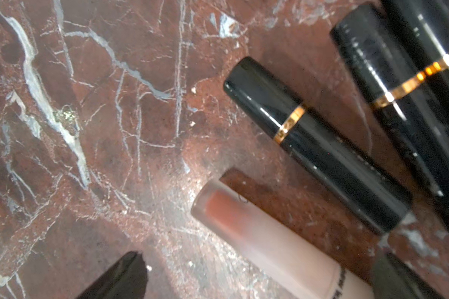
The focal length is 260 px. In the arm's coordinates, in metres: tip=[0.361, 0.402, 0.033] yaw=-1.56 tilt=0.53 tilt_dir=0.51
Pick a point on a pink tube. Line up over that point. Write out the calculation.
Pink tube: pixel (275, 250)
Where the gripper would land: (262, 255)
Offset right in the picture ~ 0.005 m
Offset up in the picture ~ 0.003 m
Picture right, in the arm's axes = (cos(yaw), sin(yaw)) = (cos(-1.56), sin(-1.56)) = (0.011, -1.000)
Picture up, in the arm's axes = (-sin(yaw), cos(yaw)) = (1.000, 0.011)
Move = offset right * picture right + offset up * picture up = 0.005 * (0.011, -1.000) + 0.003 * (1.000, 0.011) = (0.003, -0.005) m
New position = tip + move = (0.361, 0.402) + (0.003, -0.005) = (0.364, 0.397) m
Length of the move = sqrt(0.003**2 + (-0.005)**2) = 0.006 m
Lined up before the move (within 0.02 m)? 0.006 < 0.02, so yes
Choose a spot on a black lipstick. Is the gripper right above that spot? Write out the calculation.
Black lipstick: pixel (316, 144)
Where the gripper would land: (262, 255)
Offset right in the picture ~ 0.020 m
Offset up in the picture ~ 0.042 m
Picture right, in the arm's axes = (cos(yaw), sin(yaw)) = (cos(-1.56), sin(-1.56)) = (0.011, -1.000)
Picture up, in the arm's axes = (-sin(yaw), cos(yaw)) = (1.000, 0.011)
Move = offset right * picture right + offset up * picture up = 0.020 * (0.011, -1.000) + 0.042 * (1.000, 0.011) = (0.042, -0.020) m
New position = tip + move = (0.361, 0.402) + (0.042, -0.020) = (0.403, 0.382) m
Length of the move = sqrt(0.042**2 + (-0.020)**2) = 0.047 m
Lined up (within 0.02 m)? 0.047 >= 0.02, so no
